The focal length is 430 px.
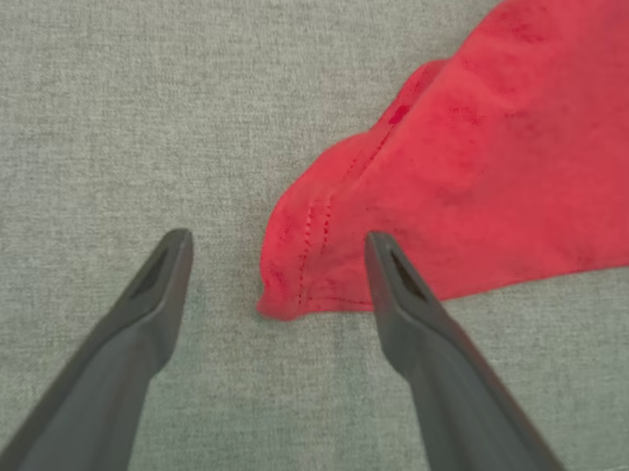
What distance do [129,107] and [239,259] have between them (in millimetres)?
64

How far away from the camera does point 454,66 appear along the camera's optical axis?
14.6cm

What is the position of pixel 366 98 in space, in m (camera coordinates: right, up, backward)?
(0.019, 0.051, -0.161)

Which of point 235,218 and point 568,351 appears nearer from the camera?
point 235,218

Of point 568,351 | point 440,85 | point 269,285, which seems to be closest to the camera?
point 269,285

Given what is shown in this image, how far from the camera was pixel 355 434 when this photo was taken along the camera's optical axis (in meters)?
0.14

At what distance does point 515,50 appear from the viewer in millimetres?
148

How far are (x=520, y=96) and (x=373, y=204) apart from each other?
6.4 cm

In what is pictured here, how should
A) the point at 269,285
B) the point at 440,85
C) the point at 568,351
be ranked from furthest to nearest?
1. the point at 568,351
2. the point at 440,85
3. the point at 269,285

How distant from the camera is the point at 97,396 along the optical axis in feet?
0.21

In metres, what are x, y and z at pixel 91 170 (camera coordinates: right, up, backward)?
(-0.072, 0.021, -0.130)

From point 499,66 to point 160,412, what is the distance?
6.12 inches

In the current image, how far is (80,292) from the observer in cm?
12.4

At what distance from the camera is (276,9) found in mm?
160

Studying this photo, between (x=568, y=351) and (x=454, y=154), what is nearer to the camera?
(x=454, y=154)

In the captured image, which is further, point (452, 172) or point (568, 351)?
point (568, 351)

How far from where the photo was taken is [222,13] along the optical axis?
154 millimetres

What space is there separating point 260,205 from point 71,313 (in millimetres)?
68

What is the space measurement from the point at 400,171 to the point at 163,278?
77 mm

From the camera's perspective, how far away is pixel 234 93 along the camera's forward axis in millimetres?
148

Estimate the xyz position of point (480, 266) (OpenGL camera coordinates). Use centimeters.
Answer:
(5.6, -1.0, -15.2)

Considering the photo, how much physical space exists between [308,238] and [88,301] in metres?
0.07

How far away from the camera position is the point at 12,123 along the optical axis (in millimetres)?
127
